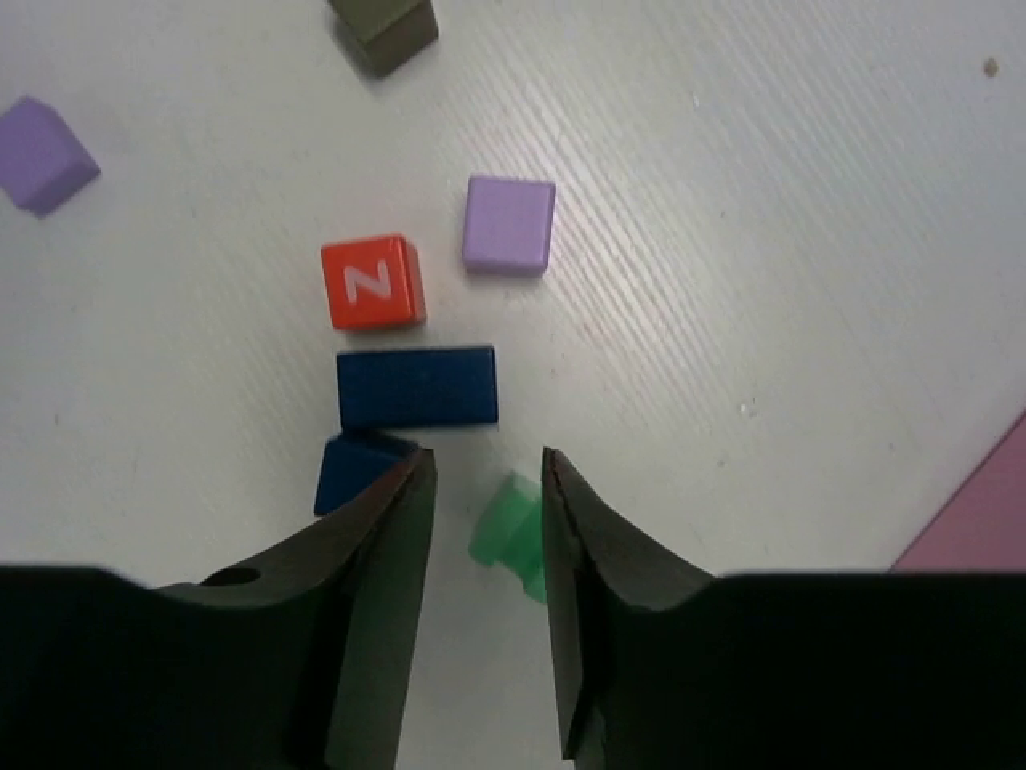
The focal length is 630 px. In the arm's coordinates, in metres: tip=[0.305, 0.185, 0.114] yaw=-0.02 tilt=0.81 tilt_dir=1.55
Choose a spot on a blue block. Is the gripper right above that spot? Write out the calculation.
Blue block: pixel (428, 385)
Spot straight below the gripper: (497, 421)
Offset right in the image ≈ -0.025 m
Offset up in the image ≈ 0.013 m
Image right, in the arm's axes = (cos(yaw), sin(yaw)) = (cos(-0.02), sin(-0.02)) = (1.000, -0.020)
Image up, in the arm's axes = (-sin(yaw), cos(yaw)) = (0.020, 1.000)
Move = offset right · image right + offset up · image up = -0.025 · (1.000, -0.020) + 0.013 · (0.020, 1.000) = (-0.025, 0.013) m
Target = tip + move = (0.305, 0.185) + (-0.025, 0.013) = (0.280, 0.198) m
Distance to move = √((-0.025)² + 0.013²) = 0.028 m
Lined up (within 0.02 m)? 0.028 ≥ 0.02, so no
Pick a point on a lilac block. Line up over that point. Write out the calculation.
Lilac block: pixel (507, 228)
Spot straight below the gripper: (497, 421)
Offset right in the image ≈ 0.004 m
Offset up in the image ≈ 0.068 m
Image right, in the arm's axes = (cos(yaw), sin(yaw)) = (cos(-0.02), sin(-0.02)) = (1.000, -0.020)
Image up, in the arm's axes = (-sin(yaw), cos(yaw)) = (0.020, 1.000)
Move = offset right · image right + offset up · image up = 0.004 · (1.000, -0.020) + 0.068 · (0.020, 1.000) = (0.005, 0.068) m
Target = tip + move = (0.305, 0.185) + (0.005, 0.068) = (0.310, 0.253) m
Distance to move = √(0.005² + 0.068²) = 0.068 m
Lined up already (within 0.02 m)? 0.068 ≥ 0.02, so no
